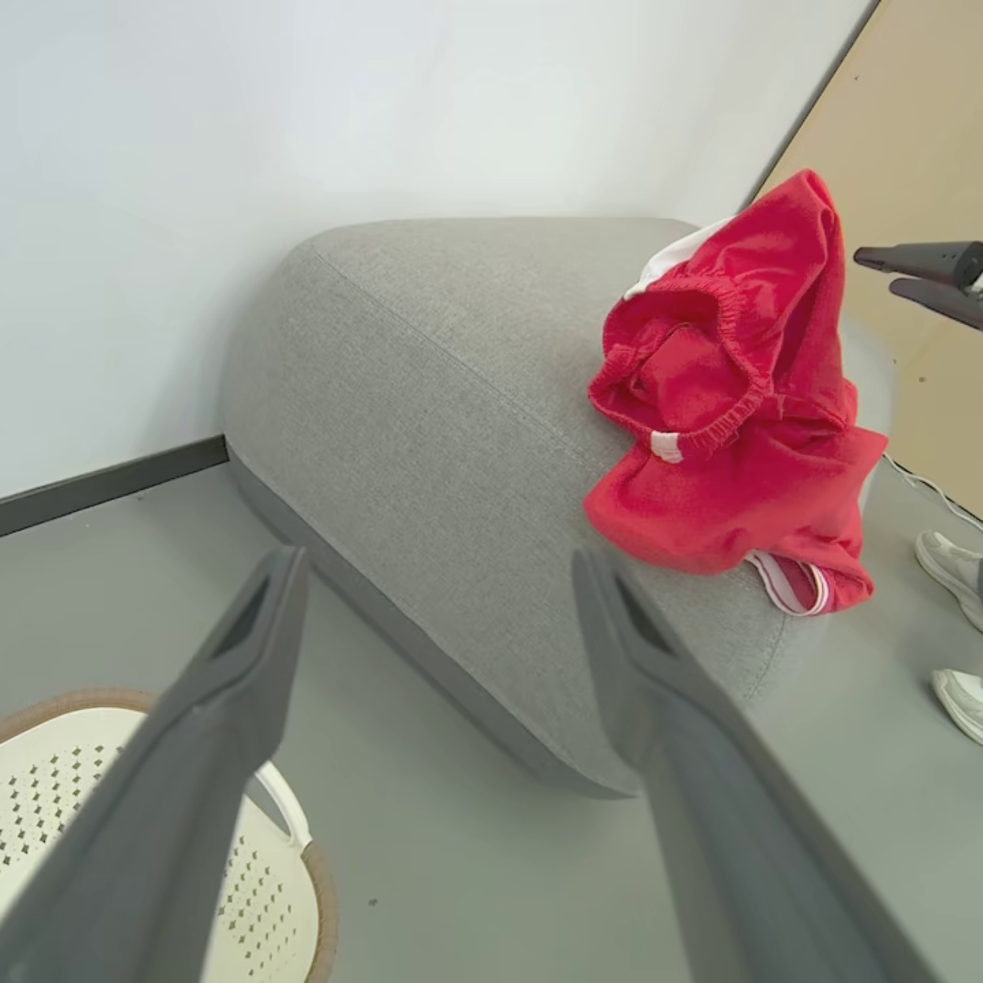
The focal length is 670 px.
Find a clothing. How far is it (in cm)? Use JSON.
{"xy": [736, 479], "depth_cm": 44.4}
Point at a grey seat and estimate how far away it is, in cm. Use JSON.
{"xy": [428, 445], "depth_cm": 52.5}
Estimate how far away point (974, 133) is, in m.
1.430
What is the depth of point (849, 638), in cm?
106.8
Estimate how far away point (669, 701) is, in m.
0.074
